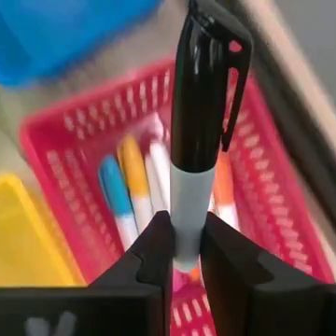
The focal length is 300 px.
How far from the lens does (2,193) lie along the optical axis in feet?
0.500

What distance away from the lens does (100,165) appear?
194 mm

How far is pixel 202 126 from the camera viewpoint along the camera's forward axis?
0.069 meters

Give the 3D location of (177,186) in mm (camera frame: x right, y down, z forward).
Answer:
(3, 5, 82)

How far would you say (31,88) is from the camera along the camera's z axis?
0.630 ft

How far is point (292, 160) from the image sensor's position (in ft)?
0.676

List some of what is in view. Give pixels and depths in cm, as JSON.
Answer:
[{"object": "black-capped marker", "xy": [194, 122], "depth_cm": 6.8}, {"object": "red bin", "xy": [281, 202], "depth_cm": 16.5}]

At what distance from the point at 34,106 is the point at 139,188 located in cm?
8.7

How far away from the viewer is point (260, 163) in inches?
6.60

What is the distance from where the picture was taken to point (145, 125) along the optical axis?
0.643 feet

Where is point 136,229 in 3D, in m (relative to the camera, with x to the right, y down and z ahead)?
(-0.020, 0.038, 0.189)

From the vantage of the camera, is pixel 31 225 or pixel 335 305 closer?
pixel 335 305

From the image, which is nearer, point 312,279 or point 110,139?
point 312,279

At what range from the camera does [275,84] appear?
0.191 meters

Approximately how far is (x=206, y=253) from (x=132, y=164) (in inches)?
4.14

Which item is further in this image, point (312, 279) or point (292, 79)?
point (292, 79)

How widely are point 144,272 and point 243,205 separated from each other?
0.489 feet

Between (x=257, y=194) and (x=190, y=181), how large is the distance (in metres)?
0.117
